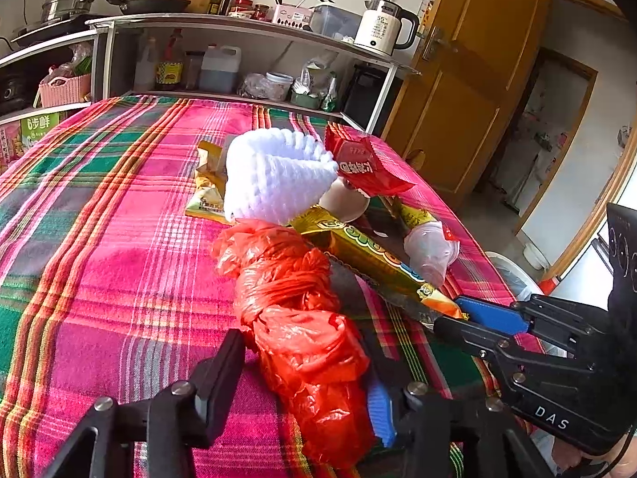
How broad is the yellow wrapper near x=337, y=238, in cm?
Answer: 2.0 cm
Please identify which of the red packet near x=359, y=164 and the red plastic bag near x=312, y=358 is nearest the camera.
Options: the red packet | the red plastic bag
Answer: the red plastic bag
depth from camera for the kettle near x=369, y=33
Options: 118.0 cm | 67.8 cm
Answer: 67.8 cm
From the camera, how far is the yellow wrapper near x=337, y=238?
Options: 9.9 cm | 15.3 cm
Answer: 15.3 cm
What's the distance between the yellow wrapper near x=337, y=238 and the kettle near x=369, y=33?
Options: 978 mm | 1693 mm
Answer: 978 mm
